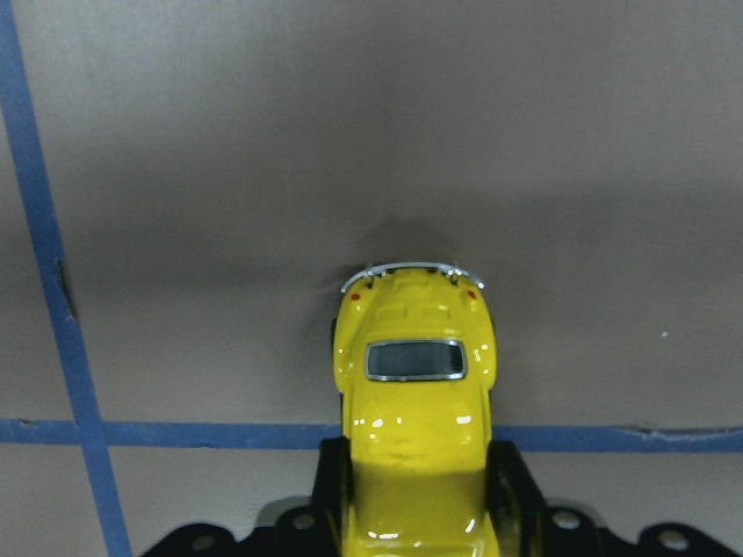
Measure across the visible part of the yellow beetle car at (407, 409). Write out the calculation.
True span ≈ 3.9 cm
Endpoints: (343, 410), (489, 409)
Span in pixels = √((489 − 343)² + (410 − 409)²) = 146 px
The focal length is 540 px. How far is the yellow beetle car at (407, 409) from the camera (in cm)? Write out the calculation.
Distance = focal length × true span / span in pixels = 540 × 3.9 / 146 = 14.4 cm
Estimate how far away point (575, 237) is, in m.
0.157
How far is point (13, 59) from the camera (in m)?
0.156
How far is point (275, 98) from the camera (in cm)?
15.3
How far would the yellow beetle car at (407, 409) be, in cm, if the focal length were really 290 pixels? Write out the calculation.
Distance = focal length × true span / span in pixels = 290 × 3.9 / 146 = 7.7 cm
